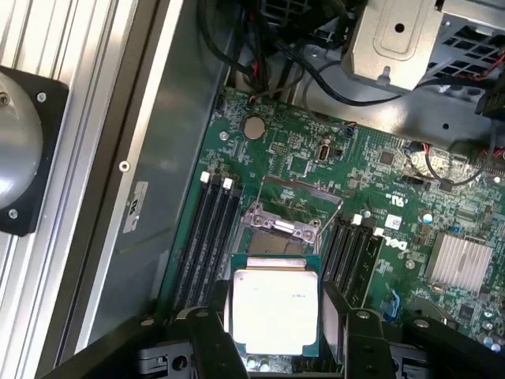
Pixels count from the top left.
Is the finned heatsink's width under 0.019 m? (Y/N)
N
between the cpu and the finned heatsink which is further from camera
Answer in a sentence.
As for the cpu and the finned heatsink, the farther away is the finned heatsink.
how far away is the finned heatsink at pixel (460, 260) from the cpu at pixel (274, 310)
Answer in a sentence.
Measured point to point, the cpu and the finned heatsink are 0.217 m apart.
